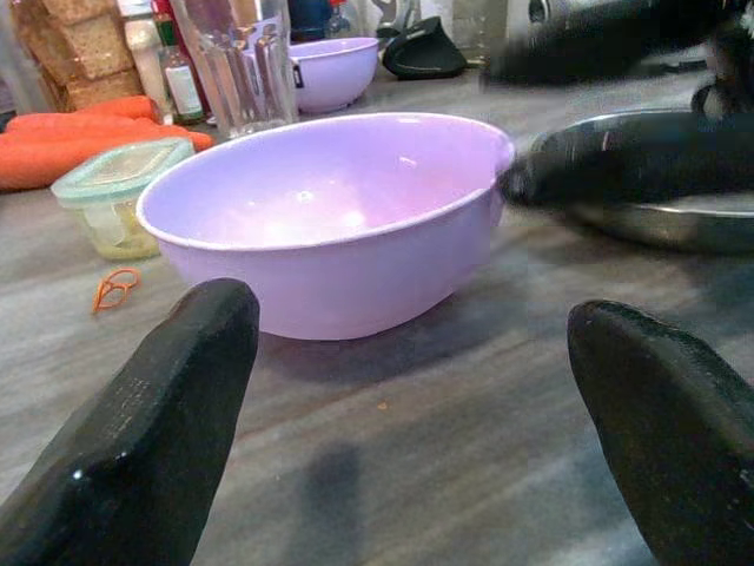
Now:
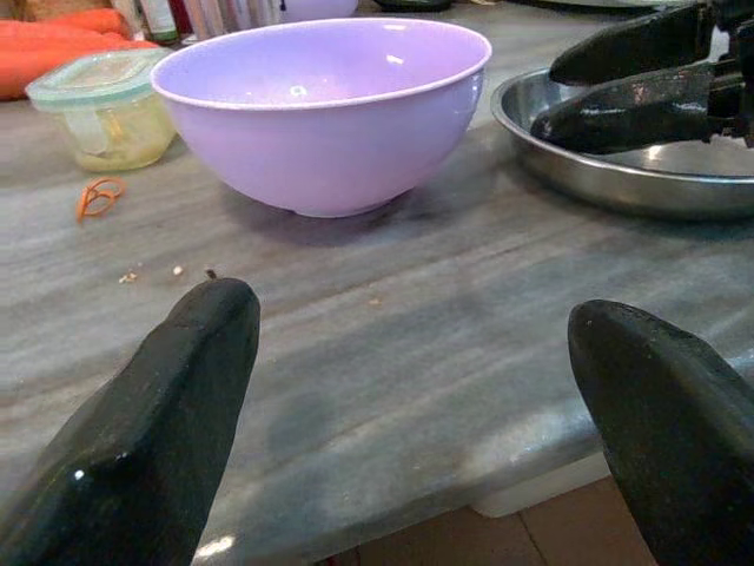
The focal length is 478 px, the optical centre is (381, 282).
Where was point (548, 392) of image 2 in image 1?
[573, 521]
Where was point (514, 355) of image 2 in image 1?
[534, 473]
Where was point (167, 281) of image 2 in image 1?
hidden
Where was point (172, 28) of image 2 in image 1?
[198, 109]
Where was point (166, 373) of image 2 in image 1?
on the gripper
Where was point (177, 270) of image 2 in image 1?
hidden
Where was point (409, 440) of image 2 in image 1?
out of view
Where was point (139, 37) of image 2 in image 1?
[168, 119]
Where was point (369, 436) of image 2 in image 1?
out of view
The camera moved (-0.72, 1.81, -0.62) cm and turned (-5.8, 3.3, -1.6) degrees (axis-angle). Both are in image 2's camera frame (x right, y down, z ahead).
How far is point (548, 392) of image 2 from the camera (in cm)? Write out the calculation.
In image 1: (573, 521)
Lens distortion: small
With the camera's turn undone = (573, 521) rotated by (5.8, -3.3, 1.6) degrees = (529, 464)
Shift in y = 464 - 392 = 72 px
Pixels from centre = 464 - 282 = 182 px
Depth = (focal length * move down - pixels from centre * move ahead) / shift = (478 * 1.81 - 182 * (-0.62)) / 72 = (865.18 - (-112.84)) / 72 = 978.02 / 72 = 13.6 cm
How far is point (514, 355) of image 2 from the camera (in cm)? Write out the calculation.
In image 1: (534, 473)
Lens distortion: small
With the camera's turn undone = (534, 473) rotated by (5.8, -3.3, 1.6) degrees = (495, 420)
Shift in y = 420 - 355 = 65 px
Pixels from centre = 420 - 282 = 138 px
Depth = (focal length * move down - pixels from centre * move ahead) / shift = (478 * 1.81 - 138 * (-0.62)) / 65 = (865.18 - (-85.56)) / 65 = 950.74 / 65 = 14.6 cm
